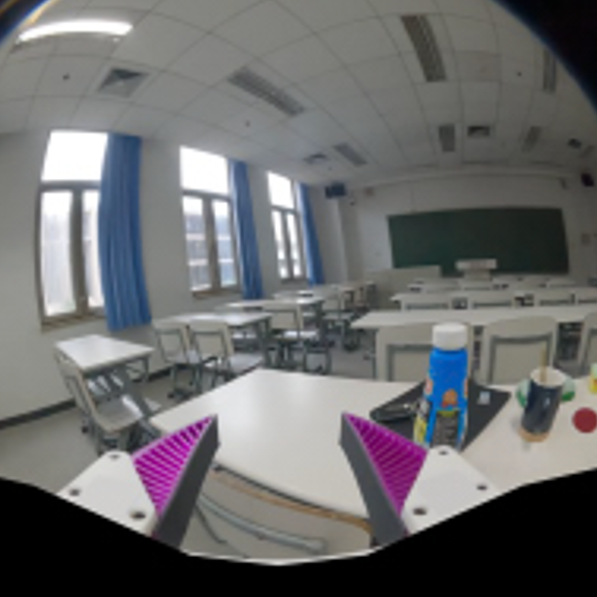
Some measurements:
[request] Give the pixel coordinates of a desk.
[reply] x=105, y=361
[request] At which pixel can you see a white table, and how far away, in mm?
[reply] x=279, y=405, 578 millimeters
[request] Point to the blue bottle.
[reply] x=450, y=367
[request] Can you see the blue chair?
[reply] Nope
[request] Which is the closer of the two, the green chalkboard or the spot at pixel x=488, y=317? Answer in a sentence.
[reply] Of the spot at pixel x=488, y=317 and the green chalkboard, the one nearer the lens is the spot at pixel x=488, y=317.
